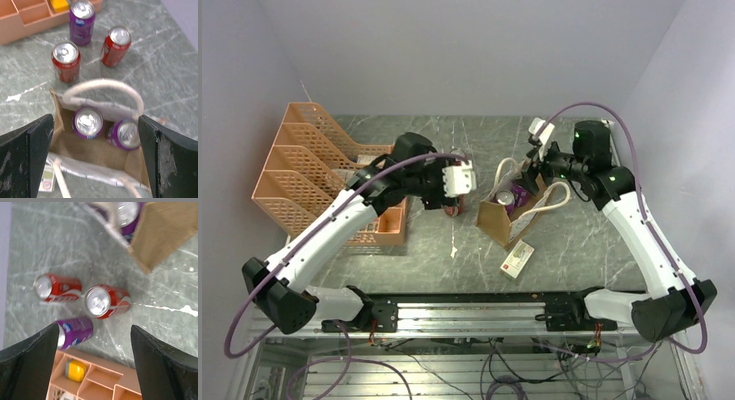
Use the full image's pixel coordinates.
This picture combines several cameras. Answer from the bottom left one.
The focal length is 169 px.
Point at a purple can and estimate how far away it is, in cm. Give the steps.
Position in the image: (75, 330)
Edge pixels: (72, 318), (76, 344)
Size in the image = sqrt((76 - 72)^2 + (344 - 318)^2) = 26 px
True size: about 6.0 cm
Distance from the camera = focal length * true size / size in the image = 169 * 6.0 / 26 = 39.0 cm
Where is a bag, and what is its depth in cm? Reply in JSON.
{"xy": [169, 232], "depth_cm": 29.4}
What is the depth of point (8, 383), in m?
0.072
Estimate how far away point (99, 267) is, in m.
0.425
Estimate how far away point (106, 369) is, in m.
0.381
